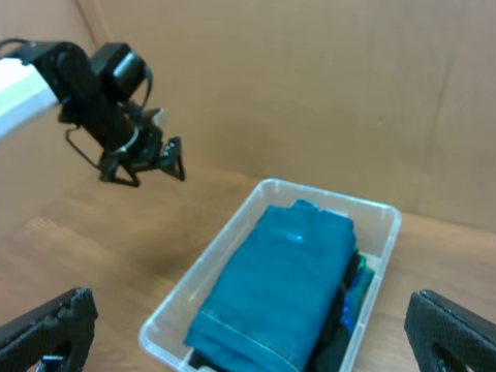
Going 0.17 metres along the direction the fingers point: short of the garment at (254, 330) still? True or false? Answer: true
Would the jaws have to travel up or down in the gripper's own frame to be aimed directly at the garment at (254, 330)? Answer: down
